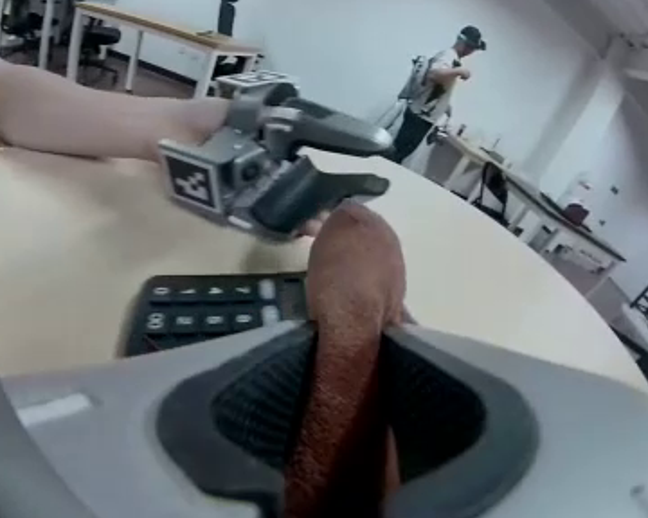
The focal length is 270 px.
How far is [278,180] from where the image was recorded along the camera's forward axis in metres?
0.232

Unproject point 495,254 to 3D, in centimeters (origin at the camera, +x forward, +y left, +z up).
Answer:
(45.4, -31.6, -0.4)

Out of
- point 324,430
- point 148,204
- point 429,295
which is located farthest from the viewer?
point 429,295

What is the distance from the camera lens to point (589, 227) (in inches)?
59.32

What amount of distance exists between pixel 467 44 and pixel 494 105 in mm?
1290

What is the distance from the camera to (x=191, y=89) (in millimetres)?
2655

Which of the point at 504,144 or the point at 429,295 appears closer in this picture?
the point at 429,295

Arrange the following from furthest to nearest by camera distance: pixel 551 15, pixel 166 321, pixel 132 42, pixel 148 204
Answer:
pixel 132 42
pixel 551 15
pixel 148 204
pixel 166 321

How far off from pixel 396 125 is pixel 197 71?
2460 millimetres

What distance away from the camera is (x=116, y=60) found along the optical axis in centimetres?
238.7

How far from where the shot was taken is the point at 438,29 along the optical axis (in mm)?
2058

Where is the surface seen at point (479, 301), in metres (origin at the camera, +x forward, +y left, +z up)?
(0.337, -0.205, -0.064)

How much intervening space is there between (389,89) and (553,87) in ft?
7.038

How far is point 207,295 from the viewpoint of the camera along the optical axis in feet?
0.556

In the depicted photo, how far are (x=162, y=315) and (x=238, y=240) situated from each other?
4.07 inches

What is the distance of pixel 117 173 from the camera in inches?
9.08

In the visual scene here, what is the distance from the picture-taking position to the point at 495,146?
2773 millimetres

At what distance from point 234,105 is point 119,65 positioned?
383.8 centimetres

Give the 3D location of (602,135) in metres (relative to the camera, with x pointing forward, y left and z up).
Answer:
(2.338, -3.784, 1.436)

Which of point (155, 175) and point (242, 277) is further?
point (155, 175)

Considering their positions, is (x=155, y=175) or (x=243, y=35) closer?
(x=155, y=175)

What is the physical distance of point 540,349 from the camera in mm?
303

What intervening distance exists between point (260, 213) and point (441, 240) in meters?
0.320
